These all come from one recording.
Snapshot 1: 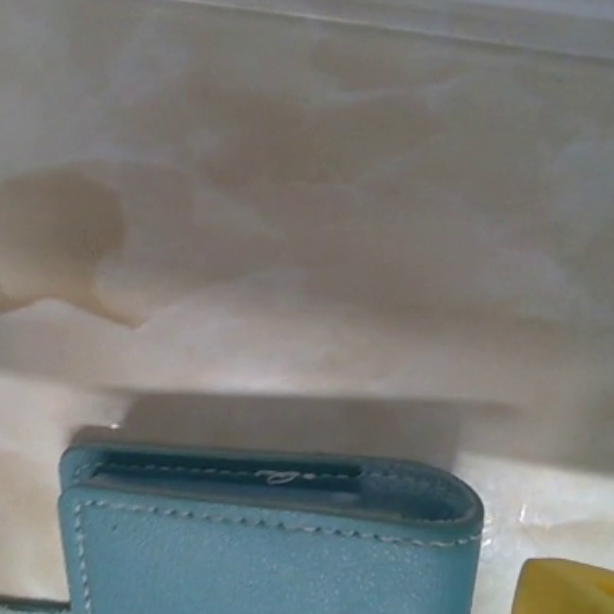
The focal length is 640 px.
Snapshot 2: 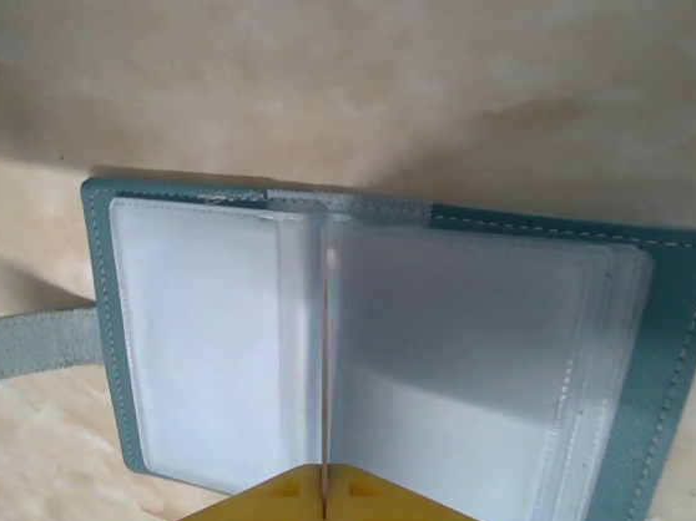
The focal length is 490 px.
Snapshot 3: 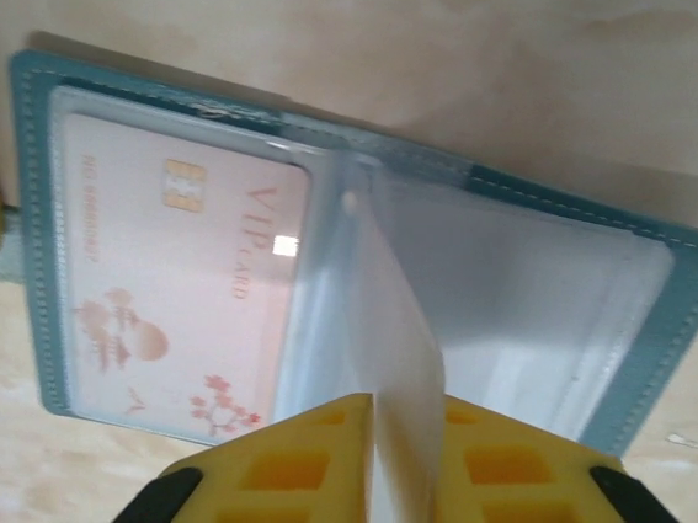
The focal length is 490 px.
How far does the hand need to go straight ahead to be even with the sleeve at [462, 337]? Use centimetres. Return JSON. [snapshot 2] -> {"value_cm": 3.8}
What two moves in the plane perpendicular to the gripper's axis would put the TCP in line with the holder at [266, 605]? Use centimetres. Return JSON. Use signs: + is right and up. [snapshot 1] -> {"right_cm": 0.6, "up_cm": -1.4}
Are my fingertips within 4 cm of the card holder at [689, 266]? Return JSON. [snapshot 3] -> {"value": false}
